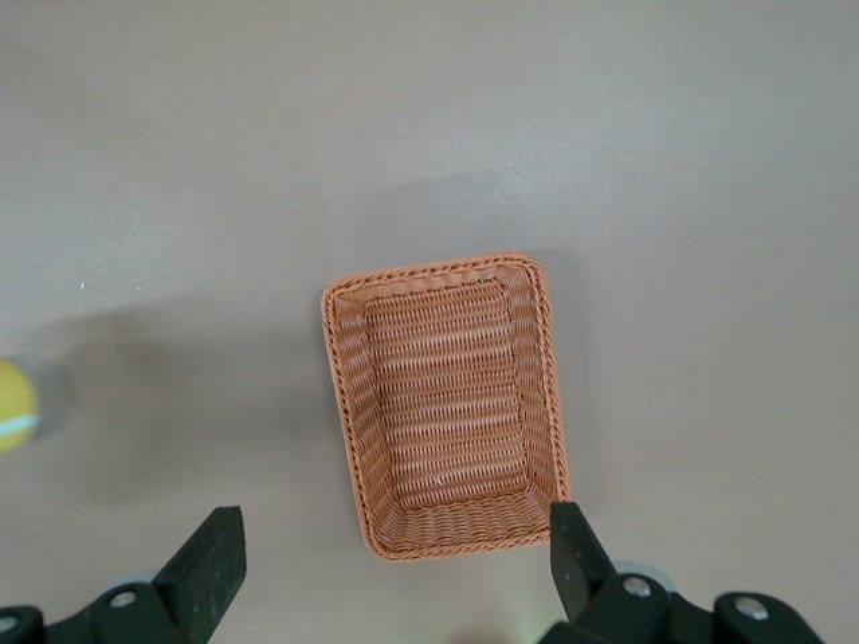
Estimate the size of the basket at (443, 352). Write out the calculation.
Real size ≈ 33.6 cm
Opposite edges: (429, 265), (472, 551)
Size in pixels = sqrt((472 - 429)^2 + (551 - 265)^2) = 289 px
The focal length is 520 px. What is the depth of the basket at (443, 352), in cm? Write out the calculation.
Depth = focal length * real size / size in pixels = 520 * 33.6 / 289 = 60.5 cm
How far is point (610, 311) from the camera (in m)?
0.614
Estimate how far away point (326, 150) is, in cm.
59.1
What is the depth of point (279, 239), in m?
0.611
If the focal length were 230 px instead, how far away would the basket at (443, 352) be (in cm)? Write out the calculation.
Depth = focal length * real size / size in pixels = 230 * 33.6 / 289 = 26.7 cm
